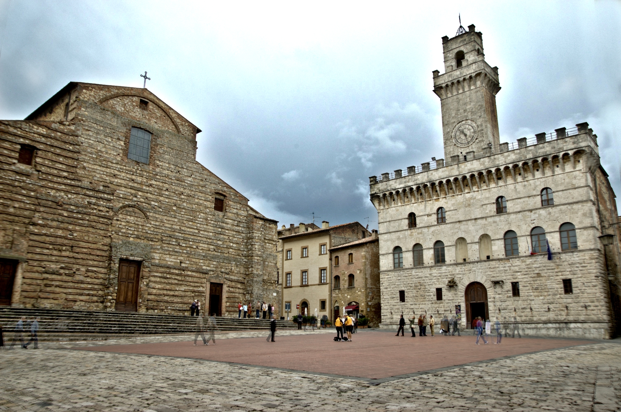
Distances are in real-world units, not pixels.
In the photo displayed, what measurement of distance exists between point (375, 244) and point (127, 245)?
70.1ft

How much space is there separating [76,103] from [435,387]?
25138 millimetres

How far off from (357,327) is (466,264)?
10285 mm

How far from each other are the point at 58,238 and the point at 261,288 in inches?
530

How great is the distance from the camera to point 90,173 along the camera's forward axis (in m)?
24.0

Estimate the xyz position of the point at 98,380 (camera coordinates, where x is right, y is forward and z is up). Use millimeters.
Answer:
(-3490, 7012, -2867)

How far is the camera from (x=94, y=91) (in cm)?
2533

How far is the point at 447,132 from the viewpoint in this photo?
34.8 m

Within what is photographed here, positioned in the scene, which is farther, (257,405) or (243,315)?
(243,315)

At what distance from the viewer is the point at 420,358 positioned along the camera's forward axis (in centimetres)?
1090

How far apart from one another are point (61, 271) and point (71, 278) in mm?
644

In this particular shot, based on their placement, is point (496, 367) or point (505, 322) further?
point (505, 322)

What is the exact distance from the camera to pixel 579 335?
24.4 m

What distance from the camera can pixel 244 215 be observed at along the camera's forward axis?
31.6 m

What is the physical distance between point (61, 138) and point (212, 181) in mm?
9923

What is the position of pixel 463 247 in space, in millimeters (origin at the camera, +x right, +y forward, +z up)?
(10972, 30547, -2985)

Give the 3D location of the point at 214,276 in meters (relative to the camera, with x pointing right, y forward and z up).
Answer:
(-6.44, 28.66, -4.73)

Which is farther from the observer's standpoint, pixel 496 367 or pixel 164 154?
pixel 164 154

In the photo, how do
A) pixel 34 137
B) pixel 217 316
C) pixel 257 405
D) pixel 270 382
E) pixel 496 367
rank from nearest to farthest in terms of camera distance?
pixel 257 405 → pixel 270 382 → pixel 496 367 → pixel 34 137 → pixel 217 316

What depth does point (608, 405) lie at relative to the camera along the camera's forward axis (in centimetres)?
537

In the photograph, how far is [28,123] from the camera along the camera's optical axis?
2194cm

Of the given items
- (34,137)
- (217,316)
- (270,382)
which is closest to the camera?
(270,382)

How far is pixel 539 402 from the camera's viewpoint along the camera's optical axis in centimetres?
553
